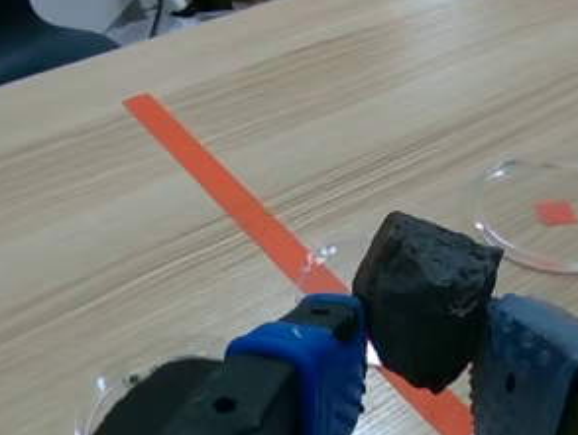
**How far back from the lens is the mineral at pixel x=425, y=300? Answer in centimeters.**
14.0

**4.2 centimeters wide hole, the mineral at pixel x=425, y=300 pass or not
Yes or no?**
yes

